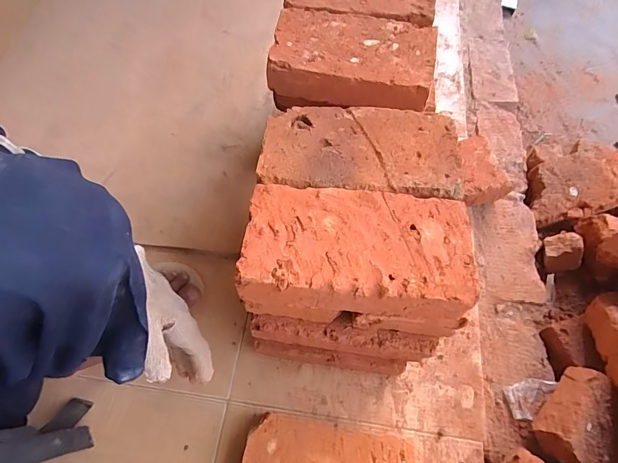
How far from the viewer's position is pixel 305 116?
0.40 m

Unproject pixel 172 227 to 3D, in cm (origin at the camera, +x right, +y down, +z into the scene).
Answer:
(-22.0, -0.7, 60.7)

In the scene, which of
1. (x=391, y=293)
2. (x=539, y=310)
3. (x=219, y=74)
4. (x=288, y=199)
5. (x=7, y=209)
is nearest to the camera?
(x=7, y=209)

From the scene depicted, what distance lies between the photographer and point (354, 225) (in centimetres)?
33.2

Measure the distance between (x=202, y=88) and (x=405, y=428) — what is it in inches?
26.52

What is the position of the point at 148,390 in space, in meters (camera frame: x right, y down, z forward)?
(-0.215, 0.213, 0.508)

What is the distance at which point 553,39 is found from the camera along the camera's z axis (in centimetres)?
88.7

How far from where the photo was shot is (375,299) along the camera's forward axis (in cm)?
30.7

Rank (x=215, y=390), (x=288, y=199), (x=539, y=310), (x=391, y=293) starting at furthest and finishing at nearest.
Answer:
1. (x=539, y=310)
2. (x=215, y=390)
3. (x=288, y=199)
4. (x=391, y=293)

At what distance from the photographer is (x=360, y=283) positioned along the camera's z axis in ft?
0.99

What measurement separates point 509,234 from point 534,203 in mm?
87

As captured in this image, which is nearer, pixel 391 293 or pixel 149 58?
pixel 391 293

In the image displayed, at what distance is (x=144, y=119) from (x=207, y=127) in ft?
0.41

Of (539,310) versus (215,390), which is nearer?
(215,390)

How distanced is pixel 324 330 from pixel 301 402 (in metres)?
0.17

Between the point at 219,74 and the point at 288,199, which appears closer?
the point at 288,199

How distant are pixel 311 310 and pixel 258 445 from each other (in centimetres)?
20.5

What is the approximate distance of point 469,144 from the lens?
0.64 m

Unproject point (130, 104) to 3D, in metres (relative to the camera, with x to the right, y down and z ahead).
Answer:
(-0.346, -0.246, 0.734)

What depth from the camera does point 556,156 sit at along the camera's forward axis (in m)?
0.67

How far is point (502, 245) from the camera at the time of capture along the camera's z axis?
606 millimetres

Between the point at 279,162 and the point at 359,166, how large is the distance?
3.03 inches

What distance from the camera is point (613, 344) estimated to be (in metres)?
0.46
